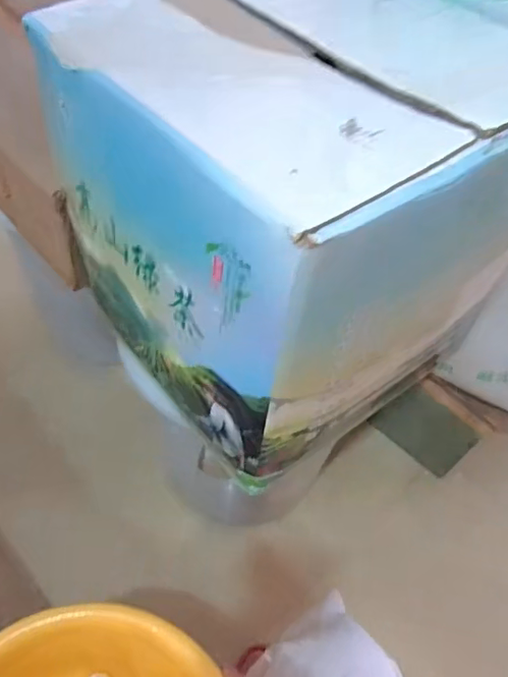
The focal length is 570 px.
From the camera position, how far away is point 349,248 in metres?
0.390

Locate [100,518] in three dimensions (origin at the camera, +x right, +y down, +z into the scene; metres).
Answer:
(-0.302, 0.349, 1.109)

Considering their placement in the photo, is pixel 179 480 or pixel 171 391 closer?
pixel 171 391

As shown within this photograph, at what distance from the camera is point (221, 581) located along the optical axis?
3.444 feet

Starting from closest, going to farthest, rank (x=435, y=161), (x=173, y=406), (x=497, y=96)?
(x=435, y=161), (x=497, y=96), (x=173, y=406)

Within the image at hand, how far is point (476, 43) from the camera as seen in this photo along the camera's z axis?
61.4 cm

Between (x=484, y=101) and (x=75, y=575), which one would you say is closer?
(x=484, y=101)

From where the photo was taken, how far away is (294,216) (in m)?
0.380

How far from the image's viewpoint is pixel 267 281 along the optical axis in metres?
0.416

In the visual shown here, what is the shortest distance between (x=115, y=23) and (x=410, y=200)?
346 millimetres

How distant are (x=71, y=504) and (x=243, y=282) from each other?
0.862 metres

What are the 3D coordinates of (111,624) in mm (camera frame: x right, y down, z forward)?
(-136, 270, 541)

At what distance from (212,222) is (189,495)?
2.609 ft

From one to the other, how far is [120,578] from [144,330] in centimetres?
61.8

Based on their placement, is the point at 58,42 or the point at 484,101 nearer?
the point at 58,42

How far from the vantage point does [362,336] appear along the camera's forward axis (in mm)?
506

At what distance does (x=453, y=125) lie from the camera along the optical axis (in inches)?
18.24

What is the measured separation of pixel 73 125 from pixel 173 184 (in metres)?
0.172

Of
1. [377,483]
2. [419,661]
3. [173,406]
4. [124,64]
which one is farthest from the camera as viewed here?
[377,483]

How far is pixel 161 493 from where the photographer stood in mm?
1123

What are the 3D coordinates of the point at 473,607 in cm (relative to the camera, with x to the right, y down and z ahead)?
(40.2, 49.4, 109.4)

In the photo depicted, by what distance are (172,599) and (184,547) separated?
0.299 feet

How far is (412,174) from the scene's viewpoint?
1.372 ft
